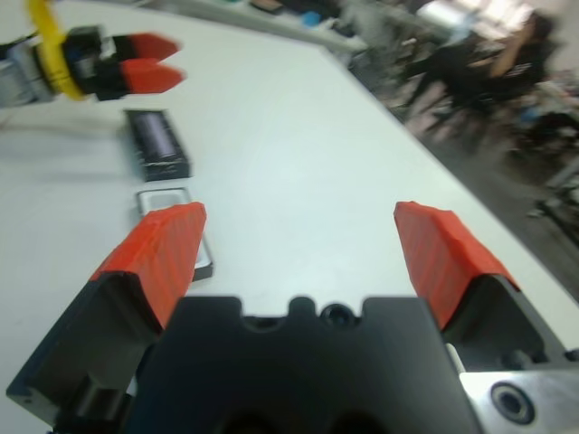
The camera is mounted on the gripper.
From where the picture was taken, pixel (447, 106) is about 2.4m away.
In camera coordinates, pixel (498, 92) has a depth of 2.0m.
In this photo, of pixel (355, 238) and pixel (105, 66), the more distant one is pixel (355, 238).
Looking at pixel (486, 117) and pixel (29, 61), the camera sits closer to pixel (29, 61).
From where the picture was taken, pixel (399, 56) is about 2.6m away.
